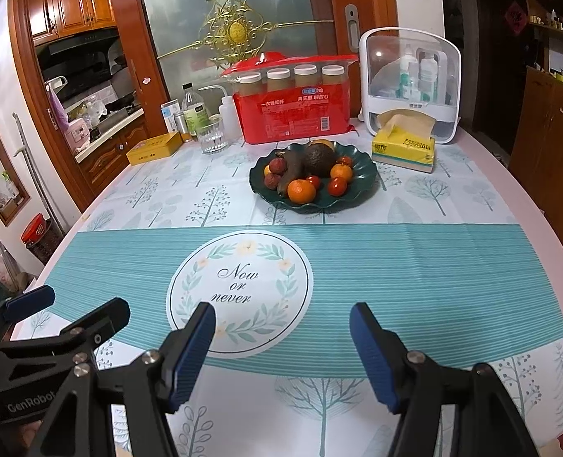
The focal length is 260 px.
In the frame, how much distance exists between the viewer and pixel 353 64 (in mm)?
627

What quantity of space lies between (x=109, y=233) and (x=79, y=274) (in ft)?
0.389

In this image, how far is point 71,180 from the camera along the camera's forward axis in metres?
1.051

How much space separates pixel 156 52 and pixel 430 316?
3.364ft

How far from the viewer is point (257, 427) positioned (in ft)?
0.621

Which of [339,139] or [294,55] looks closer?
[339,139]

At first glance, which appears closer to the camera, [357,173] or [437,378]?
[437,378]

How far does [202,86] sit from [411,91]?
0.666 meters

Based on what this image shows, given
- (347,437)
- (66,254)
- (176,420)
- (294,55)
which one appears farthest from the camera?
(294,55)

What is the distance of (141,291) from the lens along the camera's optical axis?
13.28 inches

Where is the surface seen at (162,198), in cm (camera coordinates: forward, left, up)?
(53.1, 27.2, 7.2)

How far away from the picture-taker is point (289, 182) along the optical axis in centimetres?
43.1

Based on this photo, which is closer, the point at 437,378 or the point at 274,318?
the point at 437,378

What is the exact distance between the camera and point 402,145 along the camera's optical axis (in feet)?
1.483

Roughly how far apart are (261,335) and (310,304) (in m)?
0.069

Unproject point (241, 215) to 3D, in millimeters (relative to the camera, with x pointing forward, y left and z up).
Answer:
(436, 69, 23)

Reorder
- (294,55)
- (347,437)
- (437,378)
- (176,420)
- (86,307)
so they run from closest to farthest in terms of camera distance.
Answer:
(437,378)
(347,437)
(176,420)
(86,307)
(294,55)

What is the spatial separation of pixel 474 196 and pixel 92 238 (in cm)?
82.3

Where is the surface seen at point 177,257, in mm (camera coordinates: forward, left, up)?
(383, 168, -45)

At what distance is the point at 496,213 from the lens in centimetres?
34.2

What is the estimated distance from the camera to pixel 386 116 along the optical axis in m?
0.456

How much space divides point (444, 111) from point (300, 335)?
59.4cm

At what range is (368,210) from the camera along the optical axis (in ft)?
1.306
